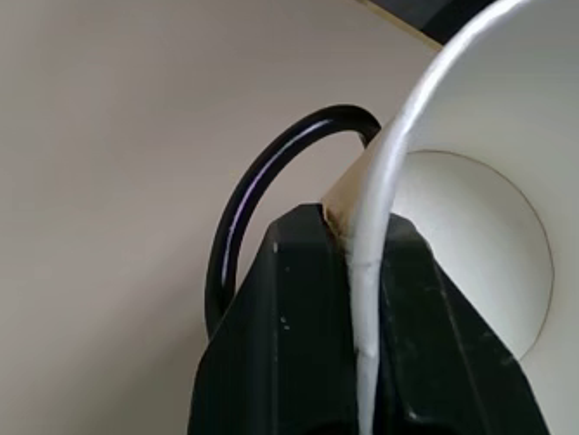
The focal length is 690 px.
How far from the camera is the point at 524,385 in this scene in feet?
0.21

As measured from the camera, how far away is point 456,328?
0.07 meters

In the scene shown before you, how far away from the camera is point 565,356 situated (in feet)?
0.47

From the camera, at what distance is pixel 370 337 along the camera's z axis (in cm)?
6.6

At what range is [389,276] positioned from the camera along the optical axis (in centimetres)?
7.0

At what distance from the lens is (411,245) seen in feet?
0.24

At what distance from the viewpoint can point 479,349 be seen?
65 millimetres

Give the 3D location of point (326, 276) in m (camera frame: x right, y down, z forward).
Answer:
(0.004, 0.006, 0.068)

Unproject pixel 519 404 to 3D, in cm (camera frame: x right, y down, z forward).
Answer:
(2.0, 1.6, 6.2)

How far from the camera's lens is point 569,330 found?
14.5 cm

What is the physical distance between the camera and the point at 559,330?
0.15 metres

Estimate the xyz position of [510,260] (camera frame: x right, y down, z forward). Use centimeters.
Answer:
(4.7, 0.9, 15.0)
